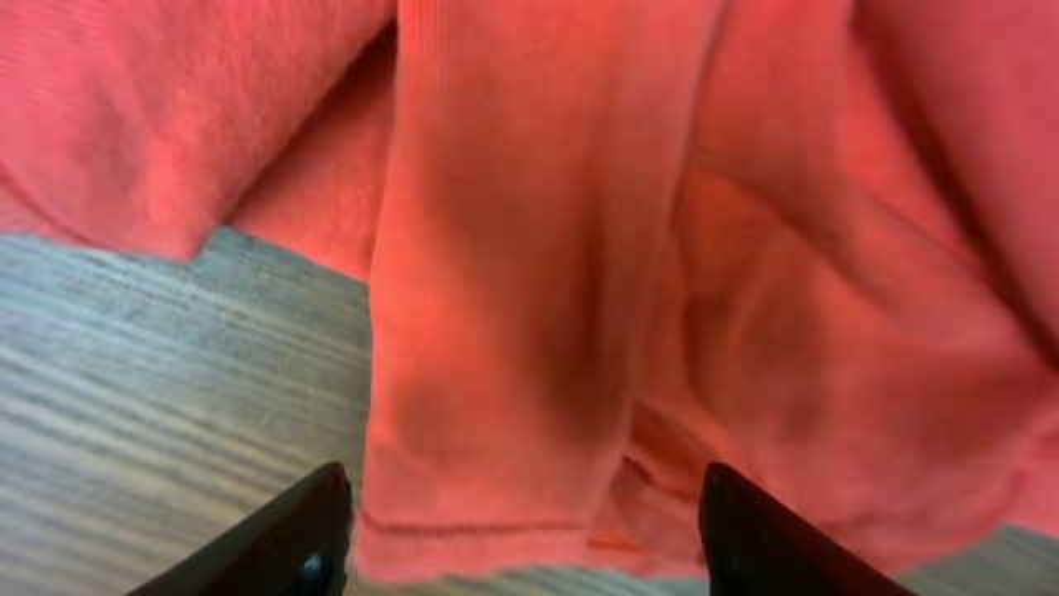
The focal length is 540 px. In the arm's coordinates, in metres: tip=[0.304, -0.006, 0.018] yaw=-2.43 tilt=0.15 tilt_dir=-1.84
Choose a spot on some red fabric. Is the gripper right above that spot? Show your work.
Red fabric: at (685, 209)
Where the gripper would land: (512, 415)
Error right in the picture ≈ 0.037 m
Error up in the picture ≈ 0.043 m
Picture right, in the arm's axes = (cos(yaw), sin(yaw)) = (cos(-2.43), sin(-2.43)) = (-0.757, -0.653)
Picture up, in the arm's axes = (-sin(yaw), cos(yaw)) = (0.653, -0.757)
Move = error right × picture right + error up × picture up = 0.037 × (-0.757, -0.653) + 0.043 × (0.653, -0.757) = (0.000, -0.057) m
Target = tip + move = (0.304, -0.006) + (0.000, -0.057) = (0.304, -0.063) m
Length of the move = √(0.000² + (-0.057)²) = 0.057 m
Lined up (within 0.02 m)? 0.057 ≥ 0.02, so no
